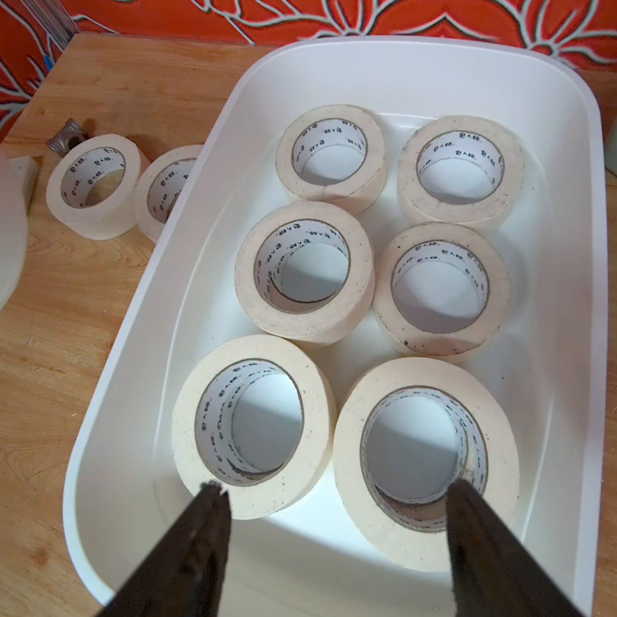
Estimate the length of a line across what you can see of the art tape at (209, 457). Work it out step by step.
True size ≈ 12.2 cm
Edges: (183, 384), (325, 467)
Apparent size = sqrt((325 - 183)^2 + (467 - 384)^2) = 164 px
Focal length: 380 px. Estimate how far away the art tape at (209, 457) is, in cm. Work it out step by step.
Depth = focal length * true size / apparent size = 380 * 12.2 / 164 = 28.3 cm
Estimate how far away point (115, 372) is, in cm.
28.6
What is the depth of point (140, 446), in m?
0.310
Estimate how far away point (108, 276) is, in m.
0.434
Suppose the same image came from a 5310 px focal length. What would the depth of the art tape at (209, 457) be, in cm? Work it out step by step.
Depth = focal length * true size / apparent size = 5310 * 12.2 / 164 = 395.0 cm
